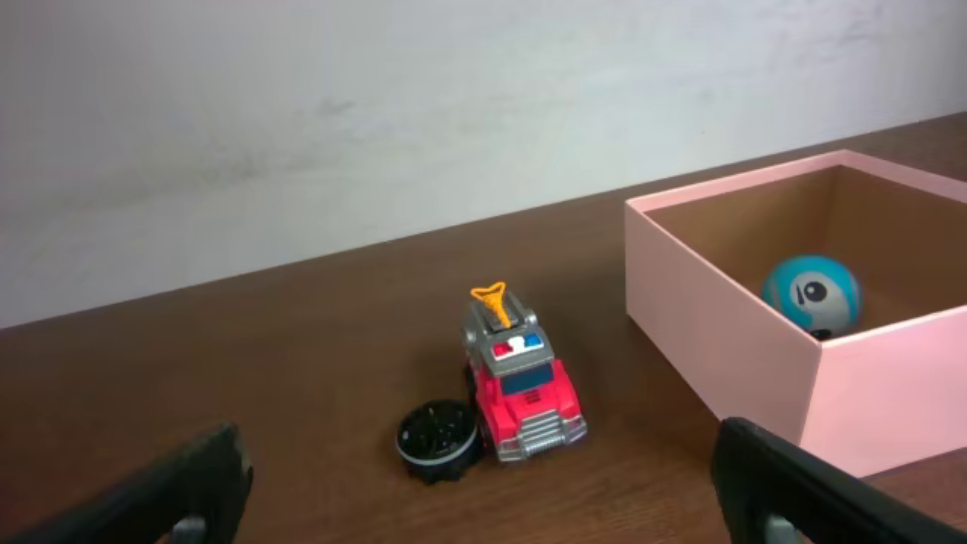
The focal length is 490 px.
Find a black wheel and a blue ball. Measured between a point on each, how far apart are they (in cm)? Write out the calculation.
Black wheel: pixel (438, 435), depth ≈ 30.5 cm
Blue ball: pixel (810, 289), depth ≈ 30.7 cm
Gap in the image plane ≈ 25.1 cm
Depth gap = 30.7 - 30.5 = 0.2 cm
Total distance = sqrt(gap in the image plane^2 + depth gap^2) = sqrt(25.1^2 + 0.2^2) = 25.1 cm
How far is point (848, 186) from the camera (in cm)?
37.6
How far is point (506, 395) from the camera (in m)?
0.288
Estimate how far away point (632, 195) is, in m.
0.630
